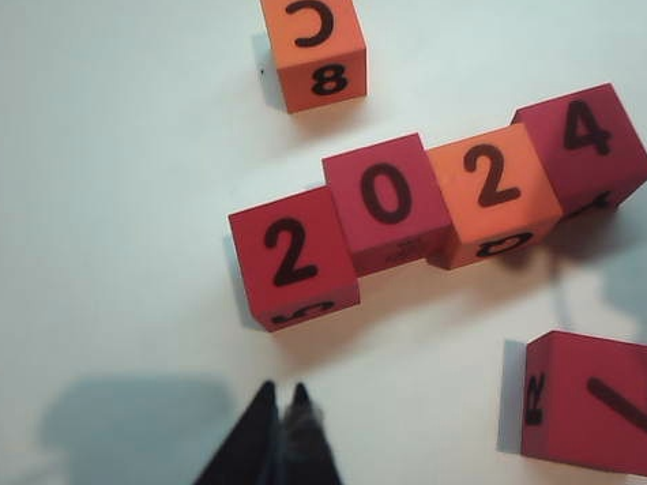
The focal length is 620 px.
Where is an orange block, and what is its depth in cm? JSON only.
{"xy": [318, 41], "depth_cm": 33.3}
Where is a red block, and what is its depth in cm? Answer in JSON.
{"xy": [598, 395], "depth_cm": 25.7}
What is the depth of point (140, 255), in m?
0.343
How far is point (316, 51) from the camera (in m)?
0.331
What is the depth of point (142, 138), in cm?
37.3
